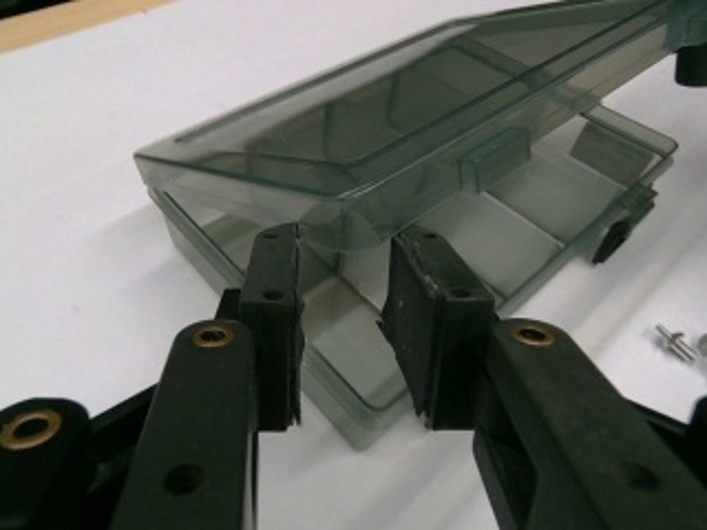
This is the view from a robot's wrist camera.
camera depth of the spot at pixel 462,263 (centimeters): 9
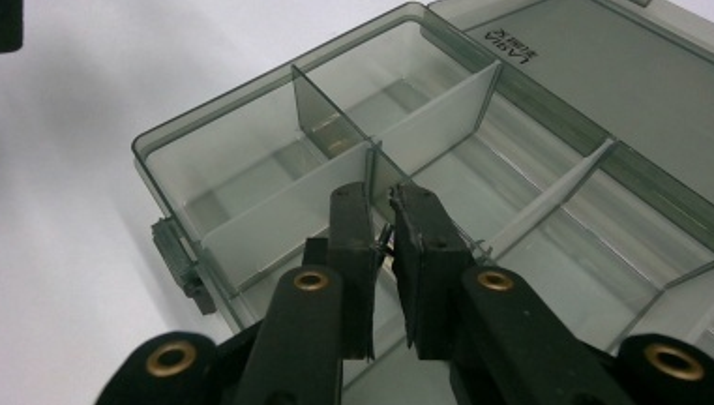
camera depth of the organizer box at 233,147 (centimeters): 16
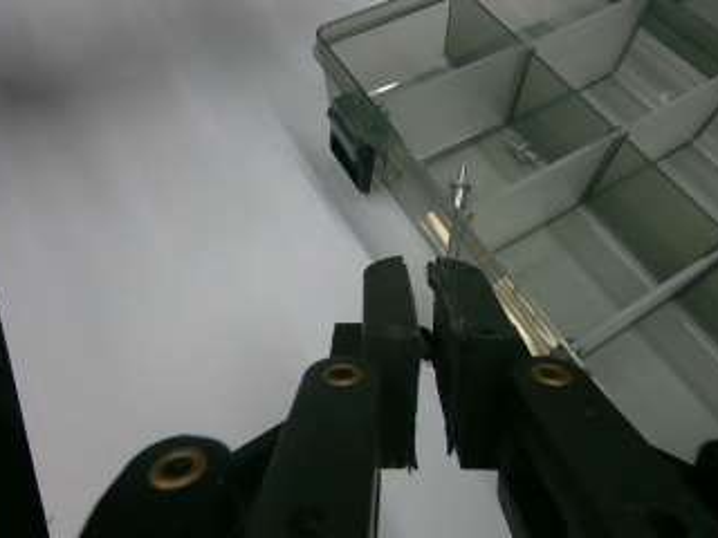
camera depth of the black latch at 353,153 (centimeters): 18
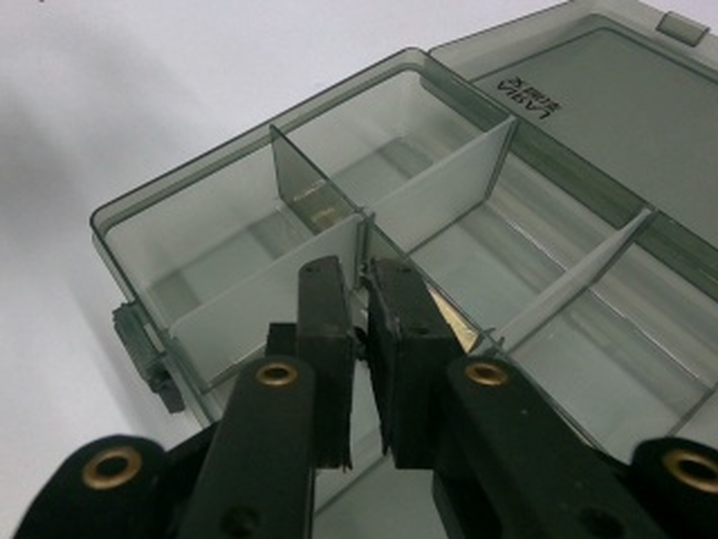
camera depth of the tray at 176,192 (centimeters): 15
